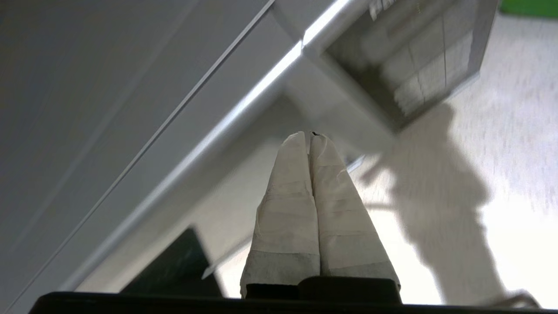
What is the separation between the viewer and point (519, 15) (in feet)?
0.948

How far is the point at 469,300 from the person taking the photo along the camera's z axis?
0.308m

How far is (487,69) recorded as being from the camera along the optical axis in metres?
0.303

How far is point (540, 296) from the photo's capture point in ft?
0.909

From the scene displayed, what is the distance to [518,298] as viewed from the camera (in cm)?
28.6

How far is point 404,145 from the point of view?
1.139 feet
